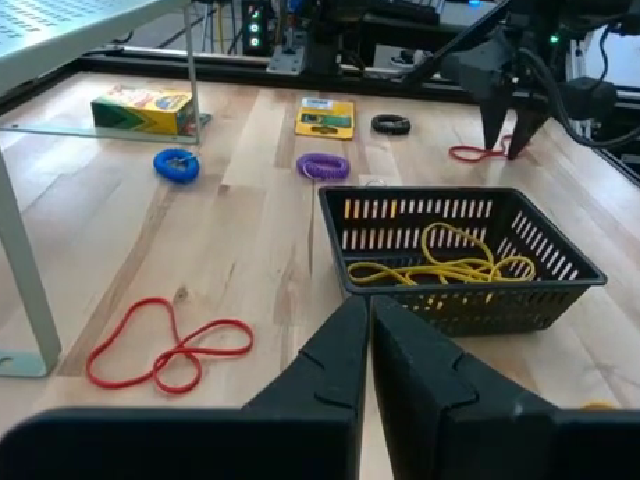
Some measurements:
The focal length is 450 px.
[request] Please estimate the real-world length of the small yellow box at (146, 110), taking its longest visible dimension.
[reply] Somewhere around 10.9 cm.
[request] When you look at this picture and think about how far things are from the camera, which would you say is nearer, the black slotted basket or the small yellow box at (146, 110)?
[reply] The black slotted basket, I think.
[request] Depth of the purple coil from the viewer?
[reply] Roughly 46.3 cm from the viewpoint.
